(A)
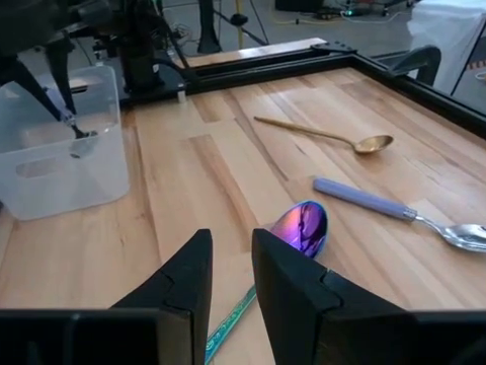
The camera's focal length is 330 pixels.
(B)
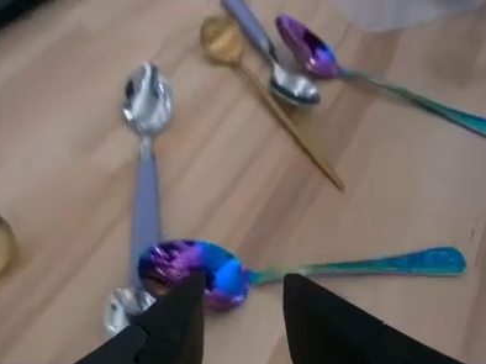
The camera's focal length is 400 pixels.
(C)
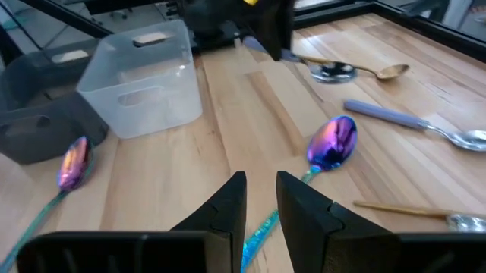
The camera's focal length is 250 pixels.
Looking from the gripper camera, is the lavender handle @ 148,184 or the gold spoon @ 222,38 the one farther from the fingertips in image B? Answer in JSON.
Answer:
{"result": "gold spoon"}
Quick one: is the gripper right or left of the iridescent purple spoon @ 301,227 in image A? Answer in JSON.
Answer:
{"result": "left"}
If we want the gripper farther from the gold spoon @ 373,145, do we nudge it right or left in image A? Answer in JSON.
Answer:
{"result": "left"}
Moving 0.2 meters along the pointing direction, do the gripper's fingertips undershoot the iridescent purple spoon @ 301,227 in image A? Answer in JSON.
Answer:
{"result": false}
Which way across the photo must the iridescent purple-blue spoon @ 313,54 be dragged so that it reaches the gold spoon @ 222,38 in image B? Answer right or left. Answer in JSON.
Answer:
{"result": "left"}
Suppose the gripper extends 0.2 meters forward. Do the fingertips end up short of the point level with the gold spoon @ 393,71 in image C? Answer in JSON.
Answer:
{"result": true}
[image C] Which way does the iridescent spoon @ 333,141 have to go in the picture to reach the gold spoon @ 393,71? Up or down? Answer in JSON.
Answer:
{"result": "up"}
